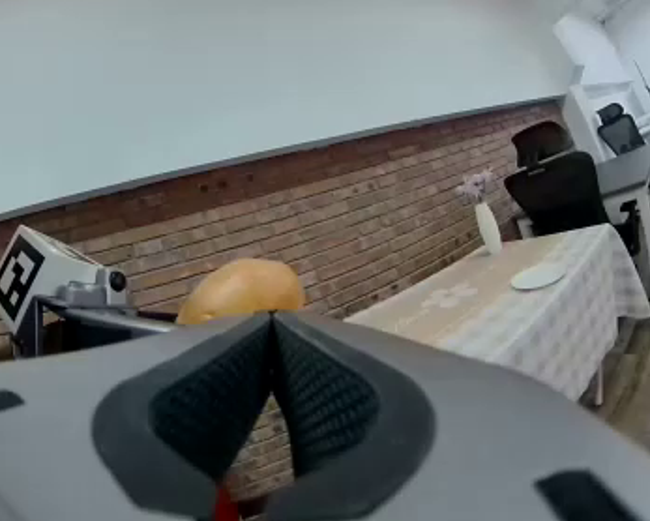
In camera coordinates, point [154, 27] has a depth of 80 cm.
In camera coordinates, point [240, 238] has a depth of 108 cm.
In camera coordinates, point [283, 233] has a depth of 115 cm.
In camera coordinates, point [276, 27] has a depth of 101 cm.
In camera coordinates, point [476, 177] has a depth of 111 cm.
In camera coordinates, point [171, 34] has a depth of 83 cm.
